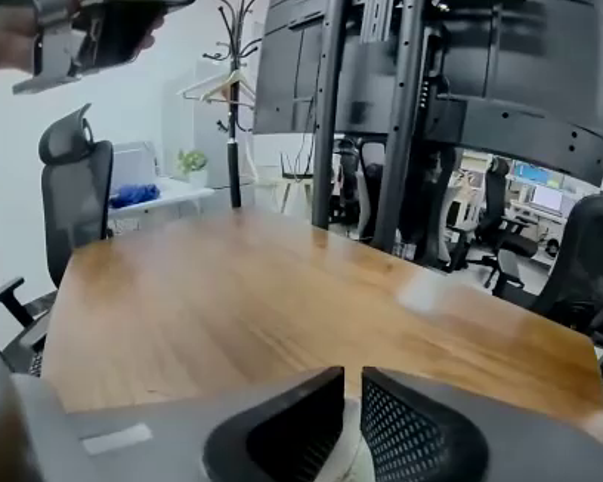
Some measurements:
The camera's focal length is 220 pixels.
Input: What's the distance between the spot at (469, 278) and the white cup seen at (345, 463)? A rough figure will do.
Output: I'd say 201 cm.
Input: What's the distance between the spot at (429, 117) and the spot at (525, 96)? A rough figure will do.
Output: I'd say 21 cm.
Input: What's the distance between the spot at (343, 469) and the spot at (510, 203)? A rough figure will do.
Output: I'd say 272 cm.
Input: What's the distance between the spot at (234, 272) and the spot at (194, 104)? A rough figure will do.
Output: I'd say 130 cm.
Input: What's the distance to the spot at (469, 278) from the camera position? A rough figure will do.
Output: Close to 154 cm.
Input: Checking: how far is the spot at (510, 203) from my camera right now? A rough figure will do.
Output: It's about 168 cm away.
